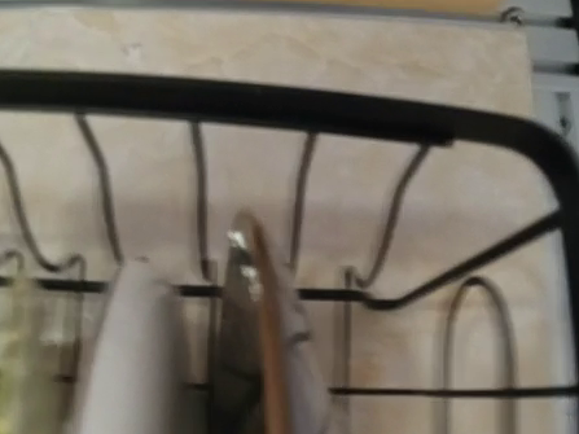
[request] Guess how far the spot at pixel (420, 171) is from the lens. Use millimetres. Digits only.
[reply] 299
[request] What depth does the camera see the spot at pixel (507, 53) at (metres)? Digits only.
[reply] 0.319
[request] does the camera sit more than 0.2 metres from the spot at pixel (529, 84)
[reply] Yes.
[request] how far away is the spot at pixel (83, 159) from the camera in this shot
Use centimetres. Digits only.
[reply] 29.1
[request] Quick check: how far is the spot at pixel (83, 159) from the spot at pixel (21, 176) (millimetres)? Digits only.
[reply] 30
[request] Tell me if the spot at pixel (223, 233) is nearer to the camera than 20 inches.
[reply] Yes.
